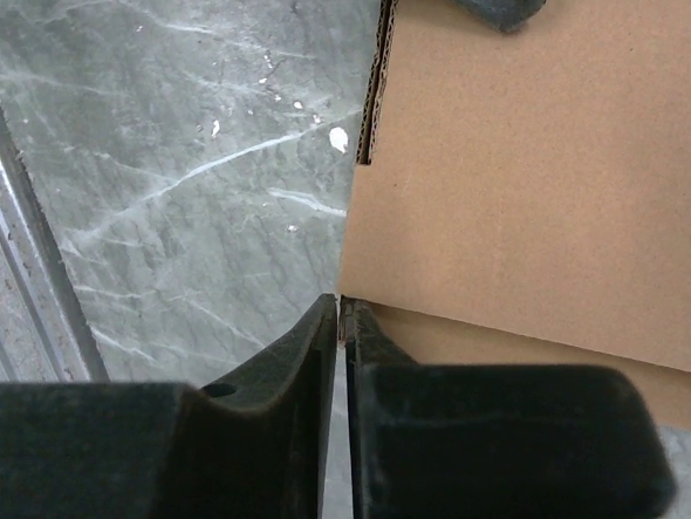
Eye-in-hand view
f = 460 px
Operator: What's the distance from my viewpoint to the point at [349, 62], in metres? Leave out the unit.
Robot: 0.152
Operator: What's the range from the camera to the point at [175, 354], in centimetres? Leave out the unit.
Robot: 20.6
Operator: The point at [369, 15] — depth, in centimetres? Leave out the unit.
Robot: 14.7
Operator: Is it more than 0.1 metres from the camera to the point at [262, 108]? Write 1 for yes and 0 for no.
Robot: 1
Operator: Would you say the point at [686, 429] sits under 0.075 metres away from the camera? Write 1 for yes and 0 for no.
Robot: 0
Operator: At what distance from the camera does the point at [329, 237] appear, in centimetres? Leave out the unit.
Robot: 17.3
